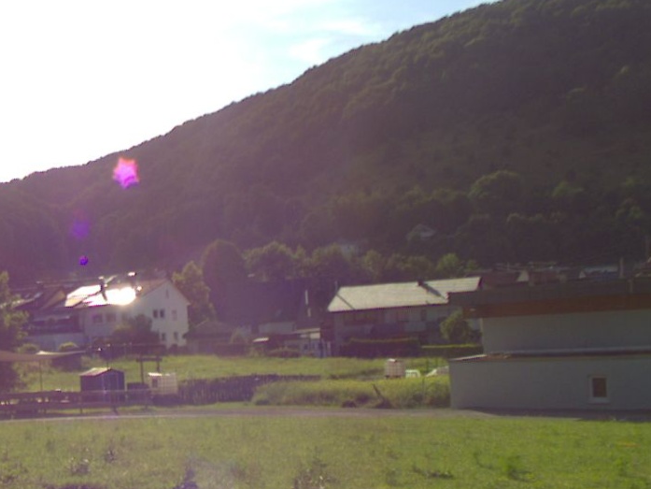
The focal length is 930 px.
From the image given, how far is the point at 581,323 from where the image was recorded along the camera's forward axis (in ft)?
132

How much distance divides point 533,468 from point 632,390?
2054cm

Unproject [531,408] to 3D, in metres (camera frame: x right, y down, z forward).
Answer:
(7.60, 6.17, 38.44)

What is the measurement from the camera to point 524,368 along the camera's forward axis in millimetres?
38619

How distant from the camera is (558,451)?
20.9 m

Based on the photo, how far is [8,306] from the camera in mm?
60069

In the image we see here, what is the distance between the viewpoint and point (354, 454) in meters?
18.6

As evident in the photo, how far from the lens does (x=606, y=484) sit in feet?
50.7

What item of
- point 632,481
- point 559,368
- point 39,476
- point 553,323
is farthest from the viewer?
point 553,323

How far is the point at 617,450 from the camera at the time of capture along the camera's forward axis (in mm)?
21017

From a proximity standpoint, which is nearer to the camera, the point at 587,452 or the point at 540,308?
the point at 587,452

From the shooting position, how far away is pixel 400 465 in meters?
17.4

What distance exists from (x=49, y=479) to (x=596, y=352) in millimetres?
30641

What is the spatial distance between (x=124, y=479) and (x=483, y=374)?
29339mm

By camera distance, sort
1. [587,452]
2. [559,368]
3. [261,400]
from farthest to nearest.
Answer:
[261,400] > [559,368] > [587,452]

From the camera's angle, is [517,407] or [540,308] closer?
[517,407]

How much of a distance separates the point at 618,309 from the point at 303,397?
13.7 meters

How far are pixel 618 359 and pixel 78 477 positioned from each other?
93.9ft

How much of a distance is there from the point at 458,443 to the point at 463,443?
1.27 ft

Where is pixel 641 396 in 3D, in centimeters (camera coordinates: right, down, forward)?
(1080, 539, 3659)

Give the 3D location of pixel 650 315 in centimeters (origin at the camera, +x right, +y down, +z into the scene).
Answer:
(1166, 275, 3889)

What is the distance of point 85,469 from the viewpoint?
12.2 metres

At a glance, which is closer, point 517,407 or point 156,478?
point 156,478
